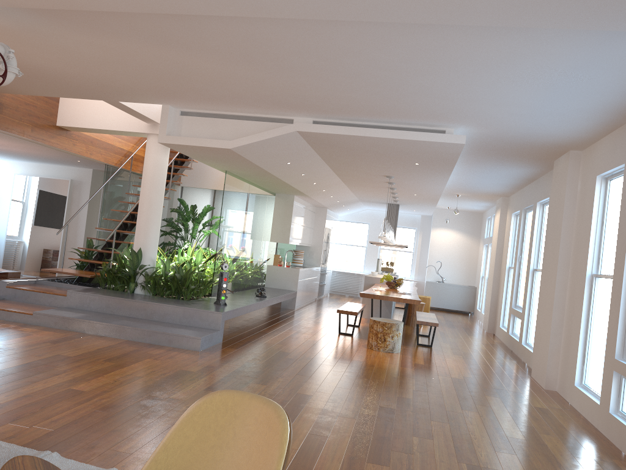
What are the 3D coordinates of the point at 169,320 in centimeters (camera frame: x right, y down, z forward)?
(-176, 105, 665)

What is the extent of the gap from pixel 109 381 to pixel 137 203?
178 inches

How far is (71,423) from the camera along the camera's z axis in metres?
3.42

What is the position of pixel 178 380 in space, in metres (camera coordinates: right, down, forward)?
(-1.16, 1.26, 4.68)

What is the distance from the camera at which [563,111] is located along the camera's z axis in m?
4.70

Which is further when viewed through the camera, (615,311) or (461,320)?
(461,320)

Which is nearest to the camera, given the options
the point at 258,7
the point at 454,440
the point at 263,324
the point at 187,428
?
the point at 187,428

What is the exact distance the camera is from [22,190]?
37.2 feet

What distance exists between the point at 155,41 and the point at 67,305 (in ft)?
13.5

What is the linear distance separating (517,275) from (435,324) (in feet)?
7.09

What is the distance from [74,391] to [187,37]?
2.77 metres

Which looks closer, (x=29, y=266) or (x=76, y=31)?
(x=76, y=31)

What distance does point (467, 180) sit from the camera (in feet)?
30.1

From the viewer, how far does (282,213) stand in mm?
10912

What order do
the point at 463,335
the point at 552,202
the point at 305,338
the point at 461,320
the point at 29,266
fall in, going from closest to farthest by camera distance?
the point at 552,202 → the point at 305,338 → the point at 463,335 → the point at 29,266 → the point at 461,320

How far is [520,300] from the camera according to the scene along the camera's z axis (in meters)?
8.90

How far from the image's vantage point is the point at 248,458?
1785 mm

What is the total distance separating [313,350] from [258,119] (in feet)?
9.46

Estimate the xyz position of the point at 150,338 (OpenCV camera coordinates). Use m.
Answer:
(-1.82, 1.16, 6.05)

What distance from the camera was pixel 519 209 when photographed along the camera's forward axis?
9483mm

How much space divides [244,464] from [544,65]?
3285mm

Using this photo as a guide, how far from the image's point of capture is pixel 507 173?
26.5ft
